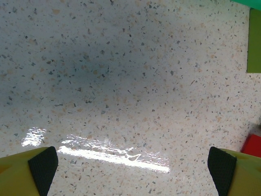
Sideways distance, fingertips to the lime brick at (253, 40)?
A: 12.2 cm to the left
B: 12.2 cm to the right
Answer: B
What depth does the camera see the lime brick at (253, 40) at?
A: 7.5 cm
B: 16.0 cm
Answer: B
